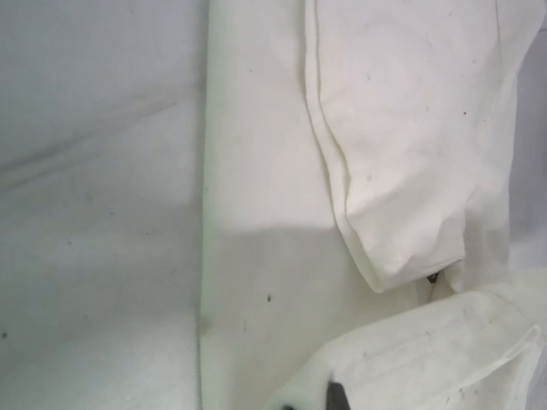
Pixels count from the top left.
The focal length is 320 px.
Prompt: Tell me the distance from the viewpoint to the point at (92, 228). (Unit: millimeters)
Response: 108 millimeters

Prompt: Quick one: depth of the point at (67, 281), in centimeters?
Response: 10.5 centimeters

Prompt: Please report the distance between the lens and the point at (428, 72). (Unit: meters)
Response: 0.169 meters

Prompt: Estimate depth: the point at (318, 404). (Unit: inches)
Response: 3.1 inches

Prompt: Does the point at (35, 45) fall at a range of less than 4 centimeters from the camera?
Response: nope

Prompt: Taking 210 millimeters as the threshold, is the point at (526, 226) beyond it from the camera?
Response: yep

